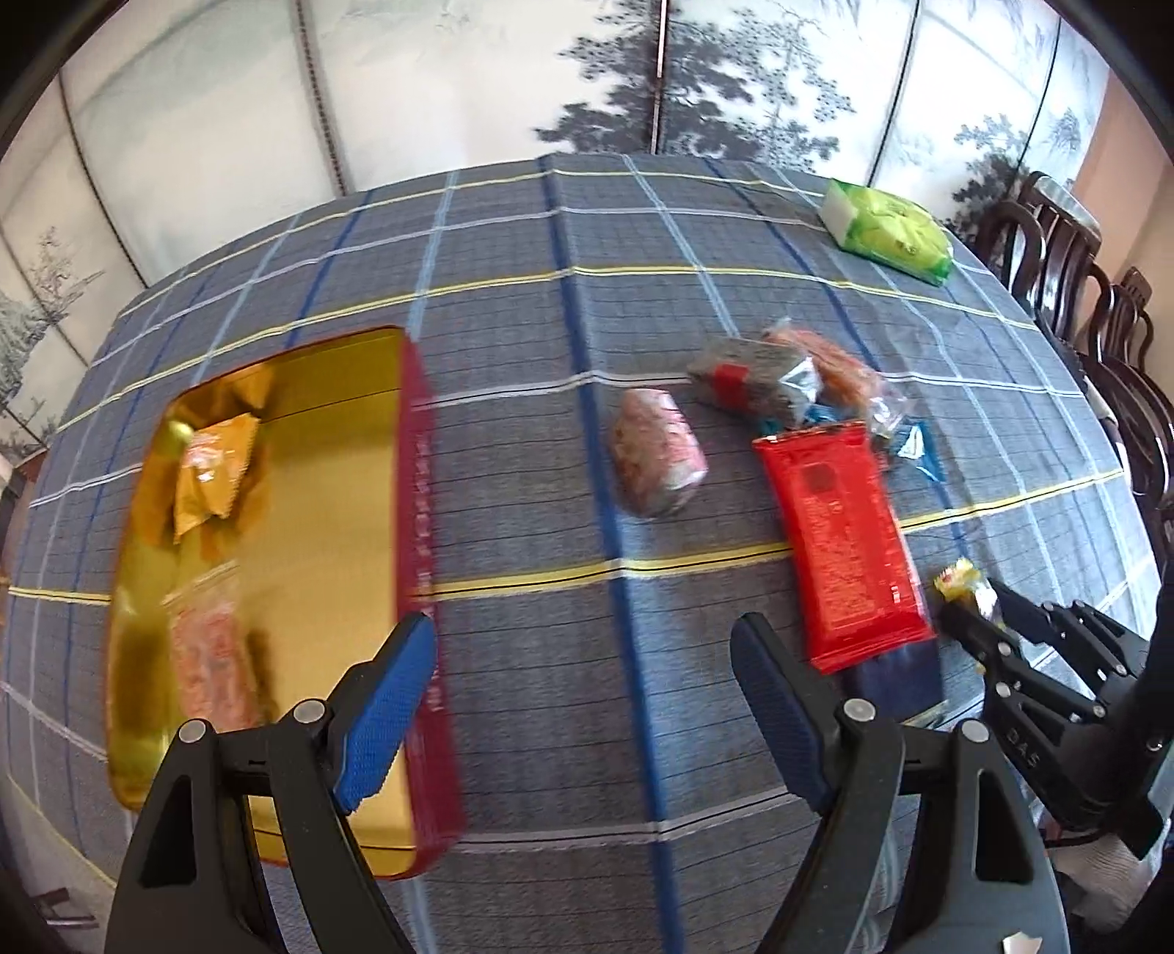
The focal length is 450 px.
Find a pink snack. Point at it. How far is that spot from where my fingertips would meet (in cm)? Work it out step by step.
Where the fingertips would meet: pixel (583, 615), depth ≈ 13.1 cm
Pink snack: pixel (658, 455), depth ≈ 18.6 cm
Ahead = object depth - fingertip depth = 18.6 - 13.1 = 5.5 cm
Right of the fingertips ≈ 3.1 cm
Down from the fingertips ≈ -5.3 cm
Straight-line distance = √(ahead² + right² + down²) = √(5.5² + 3.1² + (-5.3)²) = 8.2 cm
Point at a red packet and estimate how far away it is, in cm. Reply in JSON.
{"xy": [858, 584], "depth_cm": 16.1}
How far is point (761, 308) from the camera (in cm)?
28.3
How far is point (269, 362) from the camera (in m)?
0.197
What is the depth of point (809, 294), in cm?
29.6
